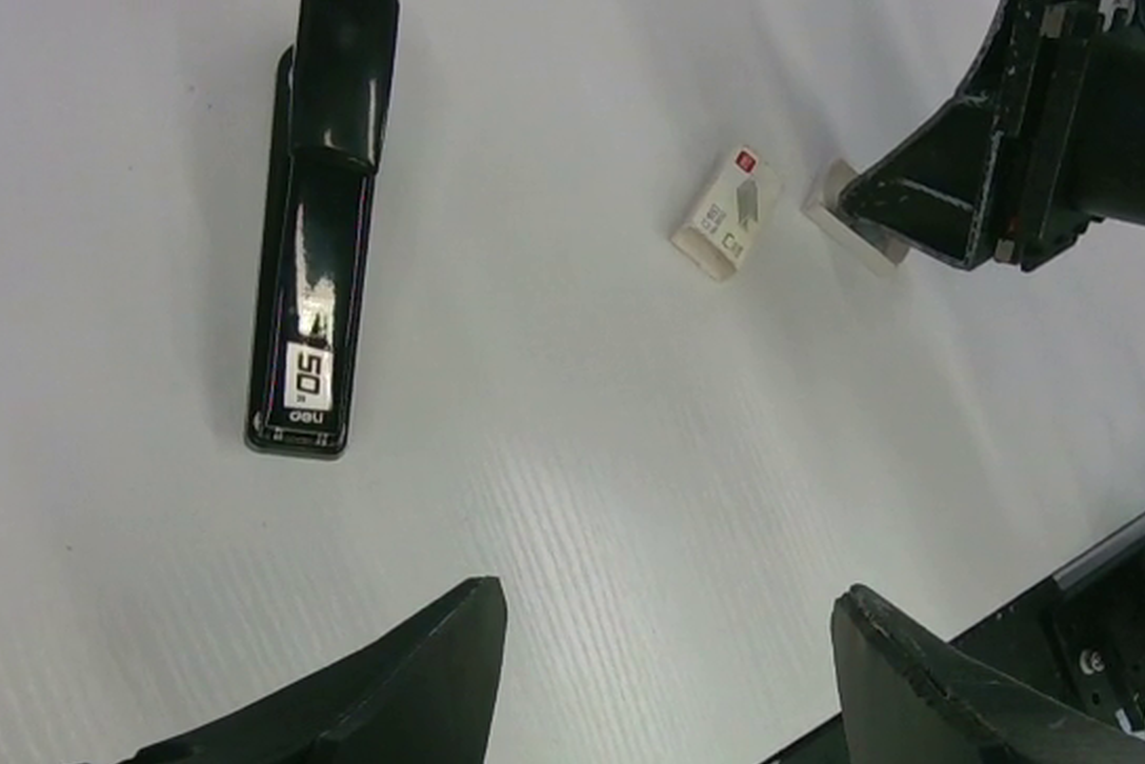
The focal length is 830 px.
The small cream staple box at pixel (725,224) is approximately 30 millimeters in width.
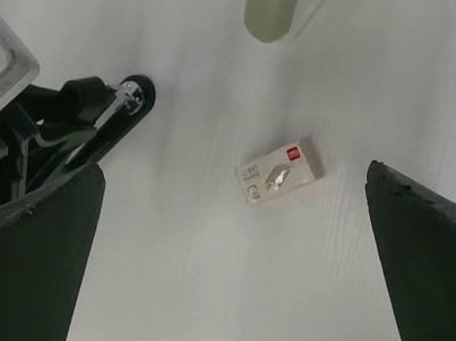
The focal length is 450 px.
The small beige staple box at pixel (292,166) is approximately 29 millimeters in width.
